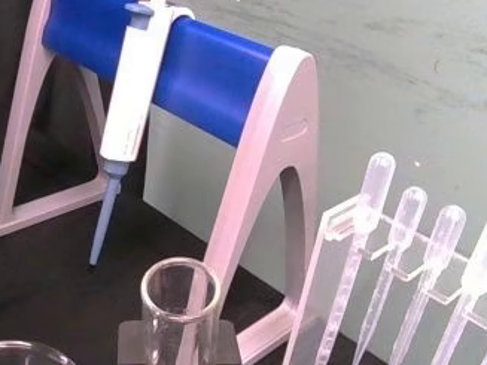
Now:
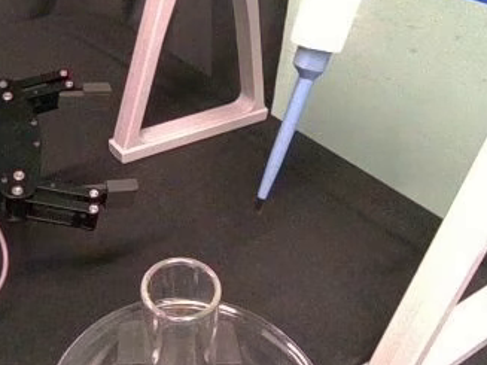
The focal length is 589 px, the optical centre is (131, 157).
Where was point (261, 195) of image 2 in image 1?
[92, 262]
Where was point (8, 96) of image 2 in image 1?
out of view
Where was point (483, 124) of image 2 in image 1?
hidden
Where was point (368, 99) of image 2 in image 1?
[221, 165]
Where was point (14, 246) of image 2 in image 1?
out of view
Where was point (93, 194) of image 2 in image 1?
out of view
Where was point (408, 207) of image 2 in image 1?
hidden
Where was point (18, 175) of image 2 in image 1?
out of view
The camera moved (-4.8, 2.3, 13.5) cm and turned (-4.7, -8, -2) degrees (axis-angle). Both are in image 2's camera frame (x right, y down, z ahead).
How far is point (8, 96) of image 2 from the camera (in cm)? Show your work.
Match in image 1: out of view, so can't triangulate
Depth ≈ 35.6 cm
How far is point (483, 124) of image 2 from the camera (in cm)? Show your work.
Match in image 1: hidden, so can't triangulate
Depth ≈ 70.9 cm
